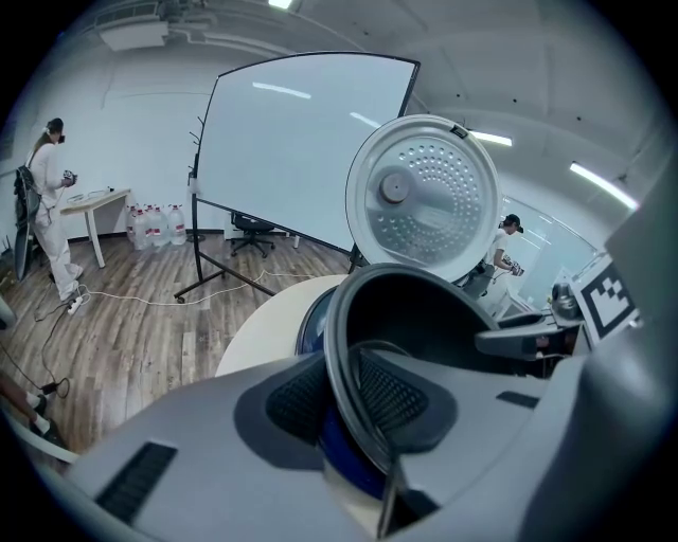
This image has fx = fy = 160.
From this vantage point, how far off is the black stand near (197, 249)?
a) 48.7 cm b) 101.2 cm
b
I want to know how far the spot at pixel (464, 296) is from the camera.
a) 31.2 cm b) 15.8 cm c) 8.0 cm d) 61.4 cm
b
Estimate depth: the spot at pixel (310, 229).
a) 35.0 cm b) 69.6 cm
b
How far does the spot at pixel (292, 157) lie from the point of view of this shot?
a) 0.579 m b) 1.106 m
a
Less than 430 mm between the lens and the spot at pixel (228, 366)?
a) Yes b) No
a
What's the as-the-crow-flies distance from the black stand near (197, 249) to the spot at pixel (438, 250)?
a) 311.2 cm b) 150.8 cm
b
